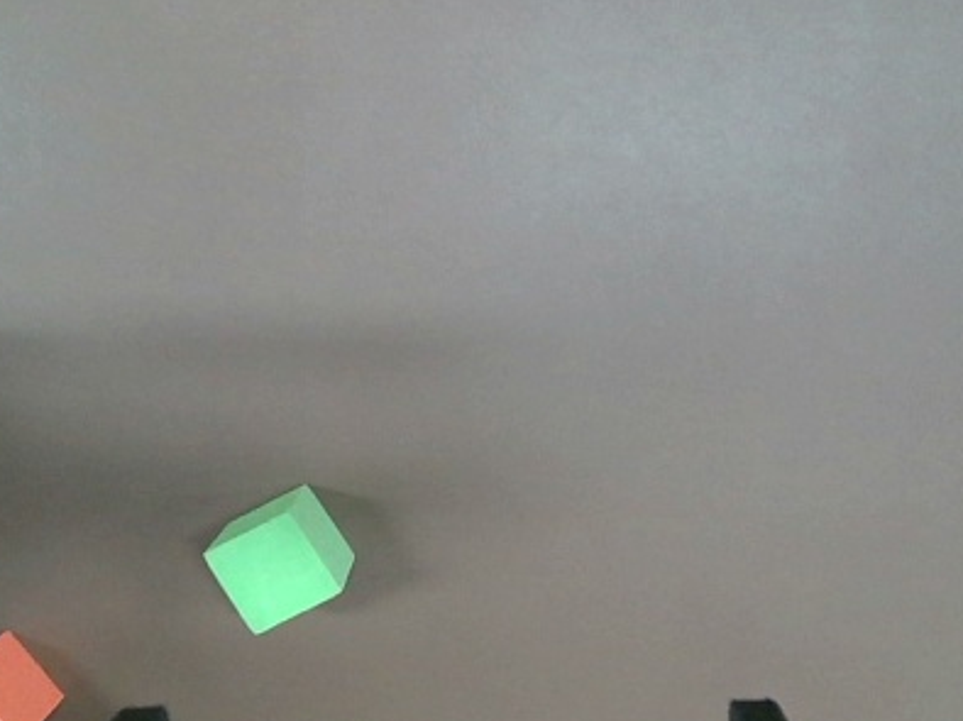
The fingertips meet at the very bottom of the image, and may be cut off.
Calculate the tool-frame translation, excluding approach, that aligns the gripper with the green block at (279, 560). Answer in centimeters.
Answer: left: 12.5 cm; down: 9.7 cm
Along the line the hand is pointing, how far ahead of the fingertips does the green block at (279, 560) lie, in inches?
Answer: about 15.1 in
